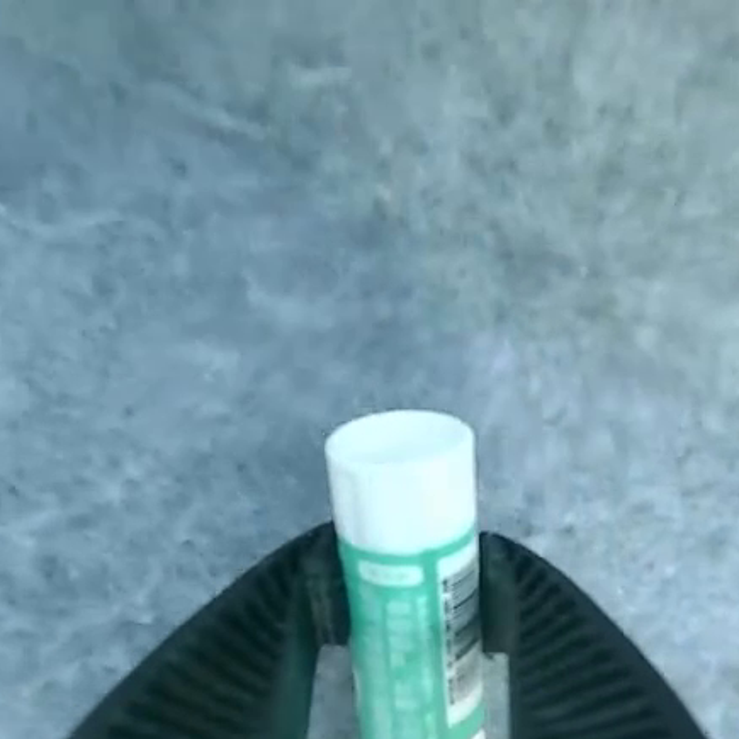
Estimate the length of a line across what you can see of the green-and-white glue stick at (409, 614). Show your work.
Physical size ≈ 1.9 cm
Opposite edges: (353, 617), (478, 611)
Size in the image = √((478 − 353)² + (617 − 611)²) = 125 px
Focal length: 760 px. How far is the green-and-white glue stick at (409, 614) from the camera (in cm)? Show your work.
Distance = focal length × physical size / size in the image = 760 × 1.9 / 125 = 11.6 cm
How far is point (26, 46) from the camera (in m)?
0.118
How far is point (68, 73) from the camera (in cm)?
11.9
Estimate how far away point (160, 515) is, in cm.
13.9
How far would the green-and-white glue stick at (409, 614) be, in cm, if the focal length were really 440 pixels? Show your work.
Distance = focal length × physical size / size in the image = 440 × 1.9 / 125 = 6.7 cm
